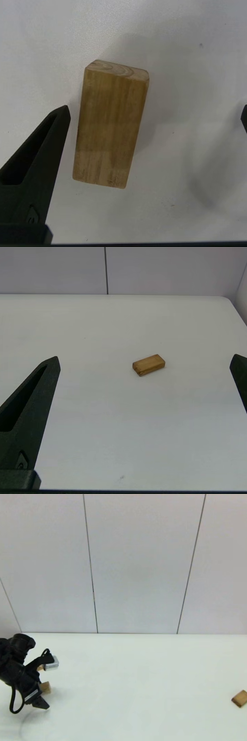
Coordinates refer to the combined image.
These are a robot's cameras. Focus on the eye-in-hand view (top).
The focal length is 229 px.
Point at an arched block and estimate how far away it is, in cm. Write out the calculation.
Pixel: (110, 125)
Endpoints: (79, 118), (138, 130)
Span in the image = √((138 − 79)² + (130 − 118)²) = 60 px
True span ≈ 2.8 cm
Distance = focal length × true span / span in the image = 229 × 2.8 / 60 = 10.7 cm
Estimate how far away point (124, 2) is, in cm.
11.4
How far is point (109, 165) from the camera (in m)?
0.116
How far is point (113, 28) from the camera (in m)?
0.119
